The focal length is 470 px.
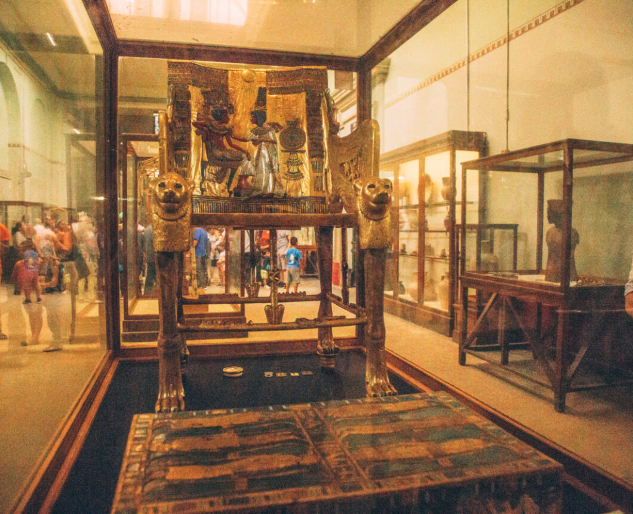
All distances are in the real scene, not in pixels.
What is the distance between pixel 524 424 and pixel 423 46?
6.64 feet

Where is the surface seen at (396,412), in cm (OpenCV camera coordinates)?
(27, 52, 156)

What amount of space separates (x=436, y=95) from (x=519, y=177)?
2.80ft

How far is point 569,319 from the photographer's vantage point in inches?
66.9

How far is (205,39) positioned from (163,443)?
2.48m

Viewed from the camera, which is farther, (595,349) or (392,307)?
(392,307)

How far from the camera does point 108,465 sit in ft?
5.45

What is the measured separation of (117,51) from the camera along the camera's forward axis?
9.67ft

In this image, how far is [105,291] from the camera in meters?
2.95

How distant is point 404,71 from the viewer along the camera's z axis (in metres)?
2.85

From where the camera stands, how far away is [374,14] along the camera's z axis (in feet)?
9.27

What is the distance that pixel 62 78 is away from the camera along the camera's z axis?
1799mm

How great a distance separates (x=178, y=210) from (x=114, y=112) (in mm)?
1455

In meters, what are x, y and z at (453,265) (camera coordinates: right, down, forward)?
(0.82, 0.05, 2.81)

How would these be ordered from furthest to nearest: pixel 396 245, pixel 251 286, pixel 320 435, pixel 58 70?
pixel 396 245
pixel 251 286
pixel 58 70
pixel 320 435

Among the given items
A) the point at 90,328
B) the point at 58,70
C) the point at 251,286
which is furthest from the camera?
the point at 251,286

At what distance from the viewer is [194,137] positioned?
8.20ft

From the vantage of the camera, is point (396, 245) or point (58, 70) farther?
point (396, 245)

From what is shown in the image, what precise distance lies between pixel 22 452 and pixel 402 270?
8.25 feet

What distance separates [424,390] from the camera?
2445 millimetres

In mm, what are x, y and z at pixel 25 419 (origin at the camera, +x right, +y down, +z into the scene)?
(-834, 466, 1337)

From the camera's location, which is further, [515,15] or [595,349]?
[515,15]

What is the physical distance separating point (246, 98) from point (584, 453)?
229 cm
